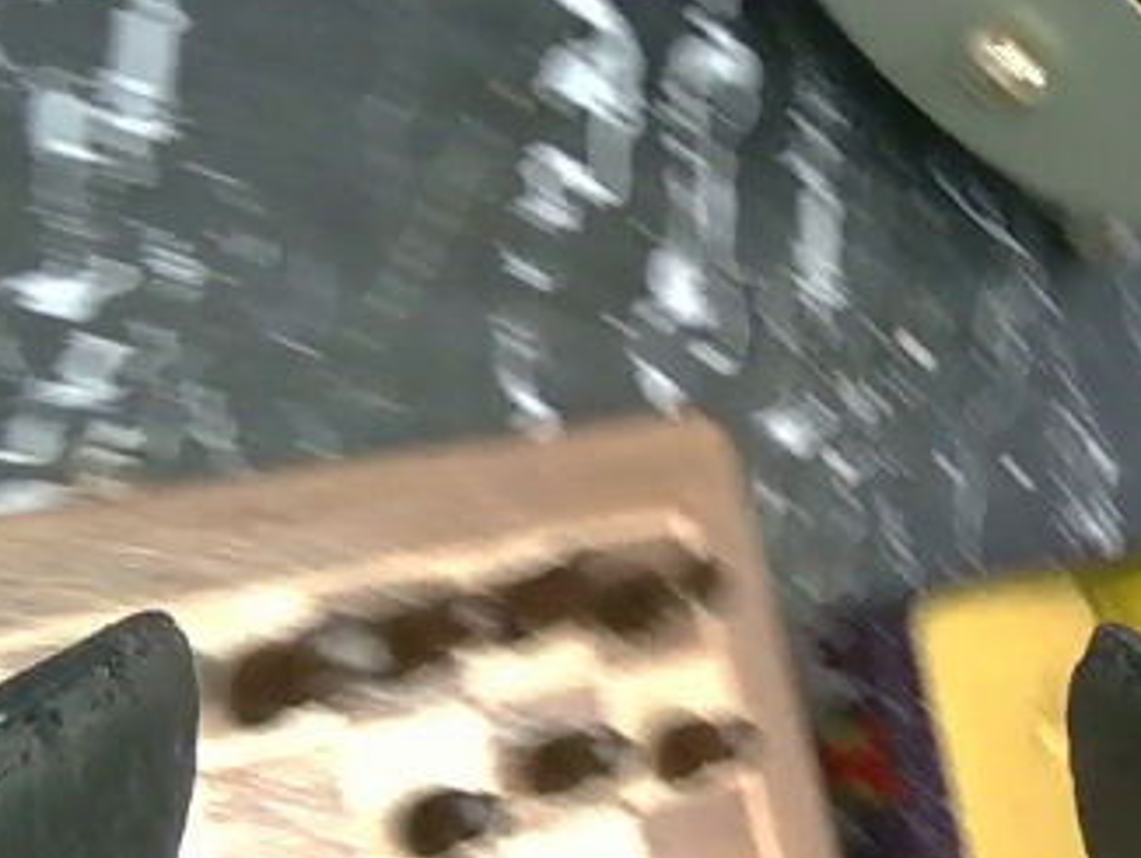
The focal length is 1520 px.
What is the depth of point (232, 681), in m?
0.30
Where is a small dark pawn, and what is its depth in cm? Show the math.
Position in the image: (446, 824)
Opposite edges: (397, 824), (509, 824)
Size in pixels = 509 - 397 = 112 px
Physical size ≈ 2.3 cm
Distance = focal length × physical size / size in pixels = 1520 × 2.3 / 112 = 31.2 cm
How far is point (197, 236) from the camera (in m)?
0.34
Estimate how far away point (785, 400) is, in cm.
41.6
